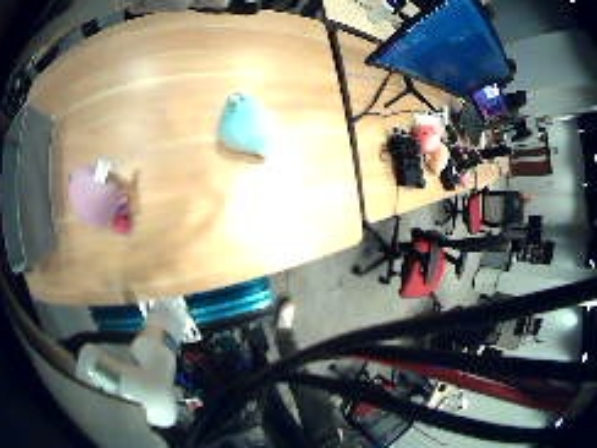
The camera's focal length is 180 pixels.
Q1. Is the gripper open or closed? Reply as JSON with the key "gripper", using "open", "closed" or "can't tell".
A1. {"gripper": "can't tell"}

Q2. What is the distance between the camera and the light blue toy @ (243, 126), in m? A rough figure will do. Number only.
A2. 0.29

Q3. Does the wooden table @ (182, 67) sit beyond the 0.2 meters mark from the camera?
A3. yes

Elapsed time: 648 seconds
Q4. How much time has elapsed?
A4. The elapsed time is 648 seconds.

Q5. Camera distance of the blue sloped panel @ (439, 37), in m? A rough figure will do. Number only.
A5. 0.24

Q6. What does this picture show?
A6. It shows a tilted wide-angle view of a room with a light wooden table holding a light blue item and a pinkish-purple item, with chairs, screens and dark cables around it.

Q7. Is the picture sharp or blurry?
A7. It is rather blurry, with little fine detail visible.

